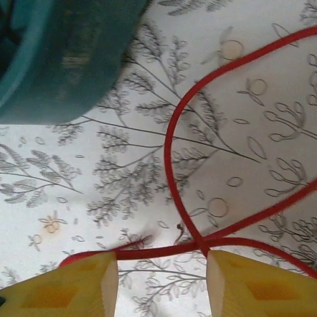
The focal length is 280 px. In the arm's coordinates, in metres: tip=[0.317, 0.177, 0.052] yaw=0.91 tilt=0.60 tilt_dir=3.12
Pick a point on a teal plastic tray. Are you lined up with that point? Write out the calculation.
Teal plastic tray: at (64, 66)
Going straight down, the gripper lands at: (192, 239)
Error right in the picture ≈ -0.030 m
Error up in the picture ≈ 0.068 m
Picture right, in the arm's axes = (cos(yaw), sin(yaw)) = (cos(0.91), sin(0.91)) = (0.614, 0.790)
Picture up, in the arm's axes = (-sin(yaw), cos(yaw)) = (-0.790, 0.614)
Move = error right × picture right + error up × picture up = -0.030 × (0.614, 0.790) + 0.068 × (-0.790, 0.614) = (-0.072, 0.018) m
New position = tip + move = (0.317, 0.177) + (-0.072, 0.018) = (0.245, 0.195) m
Length of the move = √((-0.072)² + 0.018²) = 0.074 m
Lined up (within 0.02 m)? 0.074 ≥ 0.02, so no
